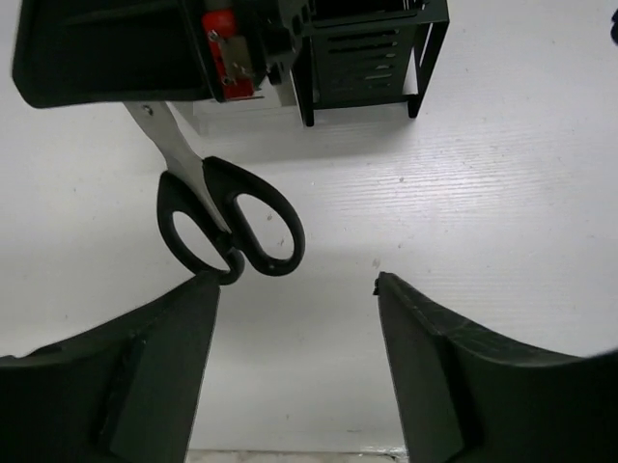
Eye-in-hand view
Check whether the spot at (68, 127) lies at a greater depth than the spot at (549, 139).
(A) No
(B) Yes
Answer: (B)
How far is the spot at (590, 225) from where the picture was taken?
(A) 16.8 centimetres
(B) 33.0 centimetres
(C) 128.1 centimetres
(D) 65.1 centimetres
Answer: (B)
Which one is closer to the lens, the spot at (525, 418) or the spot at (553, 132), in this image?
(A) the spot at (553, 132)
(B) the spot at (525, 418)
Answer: (B)
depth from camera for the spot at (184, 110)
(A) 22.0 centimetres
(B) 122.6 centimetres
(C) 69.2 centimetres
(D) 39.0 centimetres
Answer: (D)
